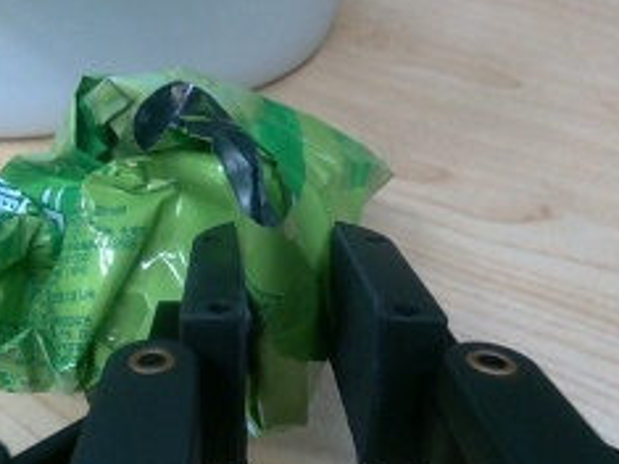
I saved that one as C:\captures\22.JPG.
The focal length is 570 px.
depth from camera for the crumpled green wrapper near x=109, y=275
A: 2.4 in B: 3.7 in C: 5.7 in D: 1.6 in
B
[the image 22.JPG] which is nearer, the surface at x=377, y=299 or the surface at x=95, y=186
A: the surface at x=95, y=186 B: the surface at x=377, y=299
B
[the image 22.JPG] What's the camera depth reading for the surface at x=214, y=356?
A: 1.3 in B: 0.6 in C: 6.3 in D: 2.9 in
D
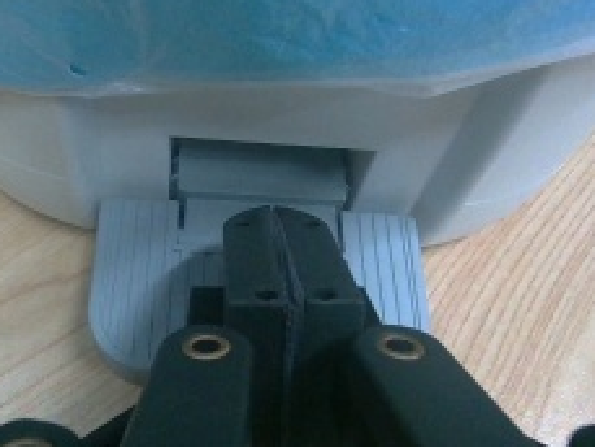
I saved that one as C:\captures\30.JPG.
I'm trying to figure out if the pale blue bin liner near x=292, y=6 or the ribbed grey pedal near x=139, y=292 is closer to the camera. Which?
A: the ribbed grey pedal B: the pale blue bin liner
B
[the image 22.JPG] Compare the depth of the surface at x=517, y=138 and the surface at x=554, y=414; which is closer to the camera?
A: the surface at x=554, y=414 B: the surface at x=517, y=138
A
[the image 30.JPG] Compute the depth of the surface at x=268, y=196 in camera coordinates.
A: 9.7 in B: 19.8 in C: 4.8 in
C
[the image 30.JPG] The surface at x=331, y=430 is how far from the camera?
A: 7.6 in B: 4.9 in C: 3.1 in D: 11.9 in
C
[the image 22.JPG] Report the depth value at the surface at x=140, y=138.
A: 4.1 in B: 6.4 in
A
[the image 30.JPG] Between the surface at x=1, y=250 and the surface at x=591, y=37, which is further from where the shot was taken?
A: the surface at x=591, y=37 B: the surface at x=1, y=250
B
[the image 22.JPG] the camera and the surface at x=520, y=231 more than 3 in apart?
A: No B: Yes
B
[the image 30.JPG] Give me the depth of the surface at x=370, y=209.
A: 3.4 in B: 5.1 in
B
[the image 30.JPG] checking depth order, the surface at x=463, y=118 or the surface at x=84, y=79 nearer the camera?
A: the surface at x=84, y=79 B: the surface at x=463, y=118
A
